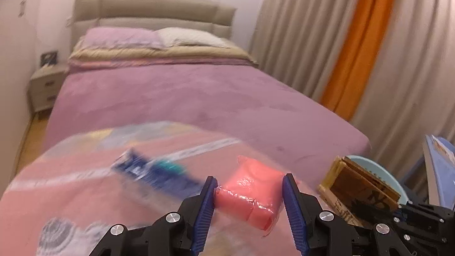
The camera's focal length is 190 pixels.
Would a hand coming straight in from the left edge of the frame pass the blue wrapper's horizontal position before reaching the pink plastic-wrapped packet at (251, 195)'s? yes
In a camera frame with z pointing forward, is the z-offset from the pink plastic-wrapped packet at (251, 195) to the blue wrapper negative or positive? positive
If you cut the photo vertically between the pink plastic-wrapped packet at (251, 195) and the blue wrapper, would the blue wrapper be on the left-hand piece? yes
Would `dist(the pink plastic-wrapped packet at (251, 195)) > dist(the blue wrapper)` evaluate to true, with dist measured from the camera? no
